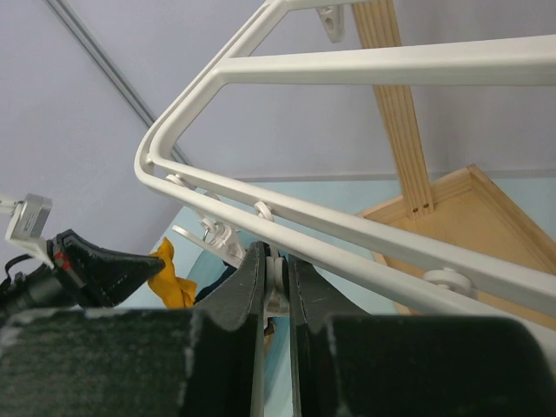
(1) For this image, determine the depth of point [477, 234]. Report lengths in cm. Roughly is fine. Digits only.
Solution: 57
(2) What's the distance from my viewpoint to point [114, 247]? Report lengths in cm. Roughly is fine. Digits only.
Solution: 90
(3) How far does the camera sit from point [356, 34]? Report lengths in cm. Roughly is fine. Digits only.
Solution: 55
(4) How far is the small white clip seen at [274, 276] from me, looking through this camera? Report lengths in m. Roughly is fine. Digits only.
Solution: 0.12
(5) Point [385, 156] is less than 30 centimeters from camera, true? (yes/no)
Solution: No
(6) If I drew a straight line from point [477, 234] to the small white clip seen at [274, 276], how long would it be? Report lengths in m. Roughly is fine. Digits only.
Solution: 0.56
